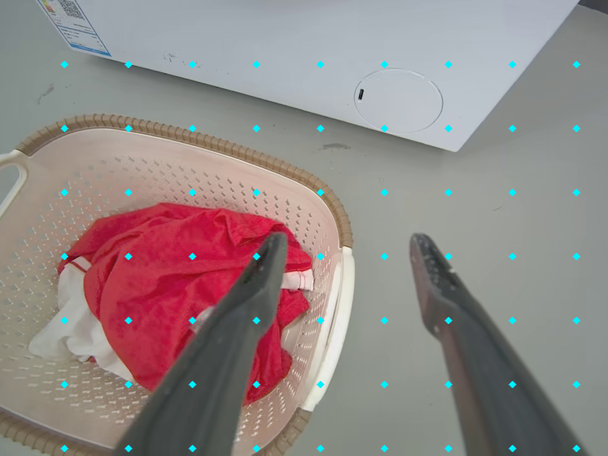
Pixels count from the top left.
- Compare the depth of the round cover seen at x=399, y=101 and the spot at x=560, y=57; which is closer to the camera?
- The round cover seen at x=399, y=101
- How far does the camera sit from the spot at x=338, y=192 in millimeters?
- 456 mm
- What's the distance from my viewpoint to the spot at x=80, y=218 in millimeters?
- 358 mm
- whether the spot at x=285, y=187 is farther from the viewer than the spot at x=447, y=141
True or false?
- False
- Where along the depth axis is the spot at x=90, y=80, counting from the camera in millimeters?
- 522 mm
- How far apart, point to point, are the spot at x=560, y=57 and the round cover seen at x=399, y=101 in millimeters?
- 512 mm
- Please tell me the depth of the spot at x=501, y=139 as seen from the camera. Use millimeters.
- 505 mm
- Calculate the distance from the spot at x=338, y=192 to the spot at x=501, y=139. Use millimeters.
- 314 mm
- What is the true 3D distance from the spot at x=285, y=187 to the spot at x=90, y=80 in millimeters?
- 434 mm
